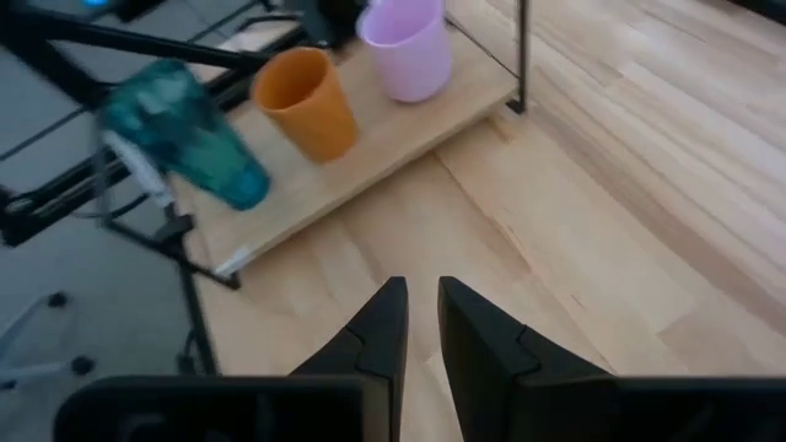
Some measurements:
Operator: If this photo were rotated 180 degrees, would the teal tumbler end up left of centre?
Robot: no
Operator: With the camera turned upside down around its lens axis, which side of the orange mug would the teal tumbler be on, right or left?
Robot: right
